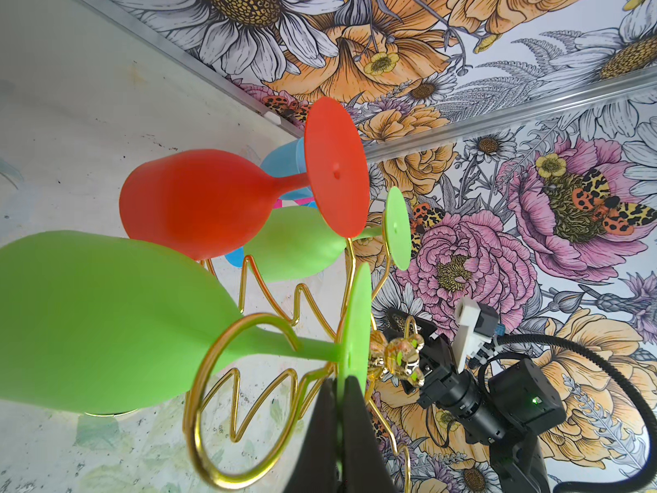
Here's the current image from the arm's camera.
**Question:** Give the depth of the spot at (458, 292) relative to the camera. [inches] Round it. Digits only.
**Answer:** 30

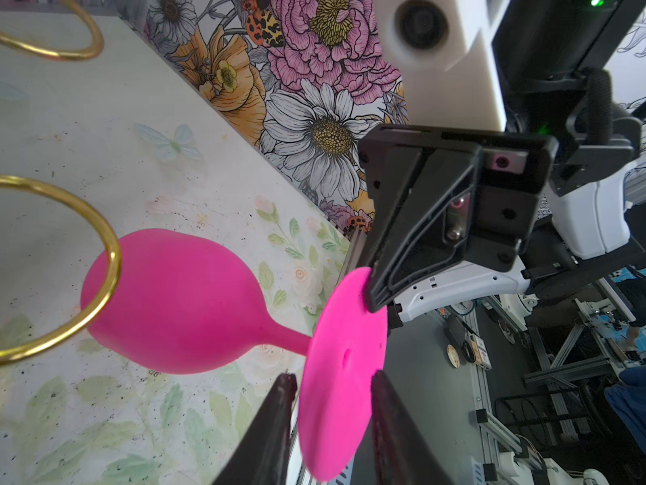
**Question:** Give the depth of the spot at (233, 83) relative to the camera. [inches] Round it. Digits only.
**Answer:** 26

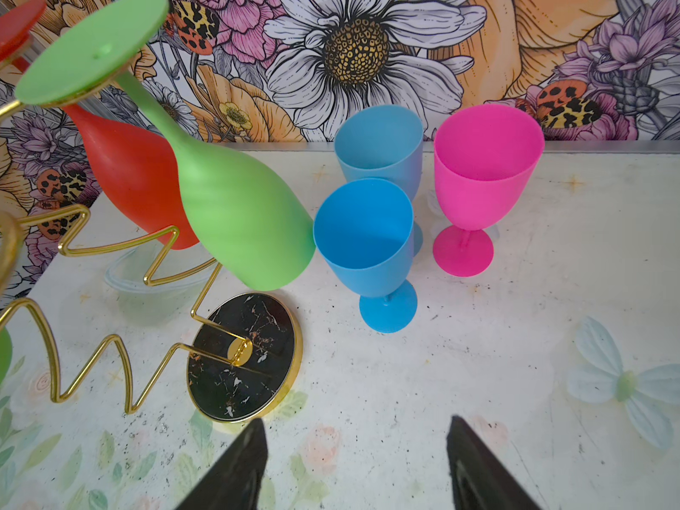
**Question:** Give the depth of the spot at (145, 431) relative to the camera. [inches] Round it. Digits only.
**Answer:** 15

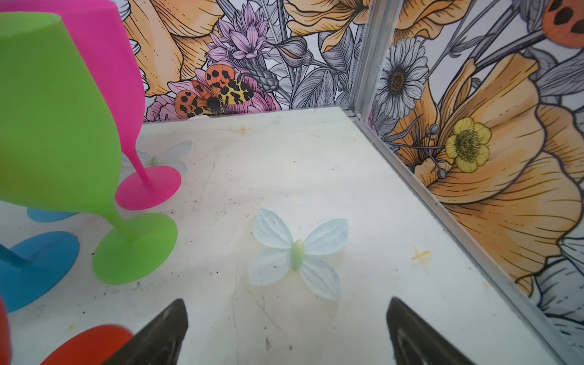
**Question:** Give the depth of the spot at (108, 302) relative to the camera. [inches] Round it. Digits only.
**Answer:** 7

